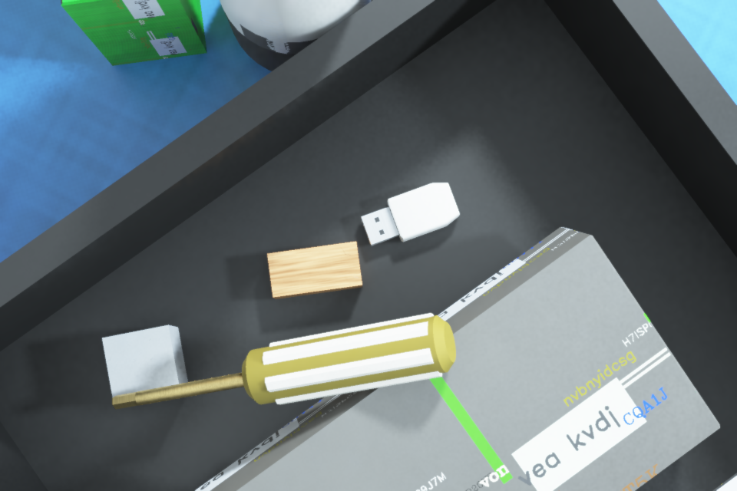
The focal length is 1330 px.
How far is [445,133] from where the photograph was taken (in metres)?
0.536

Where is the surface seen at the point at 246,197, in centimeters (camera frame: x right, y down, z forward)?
(-4.9, -1.9, 53.4)

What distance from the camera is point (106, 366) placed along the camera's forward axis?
0.528 meters

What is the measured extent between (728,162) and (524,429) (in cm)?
11.9

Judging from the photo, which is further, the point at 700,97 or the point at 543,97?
the point at 543,97

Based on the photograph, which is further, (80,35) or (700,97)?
(80,35)

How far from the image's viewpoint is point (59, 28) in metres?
0.544

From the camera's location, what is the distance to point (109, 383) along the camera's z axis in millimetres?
527

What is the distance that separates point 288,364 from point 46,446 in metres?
0.120

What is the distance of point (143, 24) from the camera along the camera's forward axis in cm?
48.8

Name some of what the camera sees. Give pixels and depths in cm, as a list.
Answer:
- cube (144, 360): 50.3 cm
- block (315, 270): 51.7 cm

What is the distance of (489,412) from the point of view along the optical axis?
47.5 centimetres

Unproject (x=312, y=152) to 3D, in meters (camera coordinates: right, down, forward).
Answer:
(-0.023, -0.037, 0.536)

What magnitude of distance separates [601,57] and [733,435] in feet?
0.515

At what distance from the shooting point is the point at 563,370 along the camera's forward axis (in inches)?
18.80

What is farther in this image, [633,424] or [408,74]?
[408,74]

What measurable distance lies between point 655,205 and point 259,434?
0.597 feet

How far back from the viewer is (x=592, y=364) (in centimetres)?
47.9
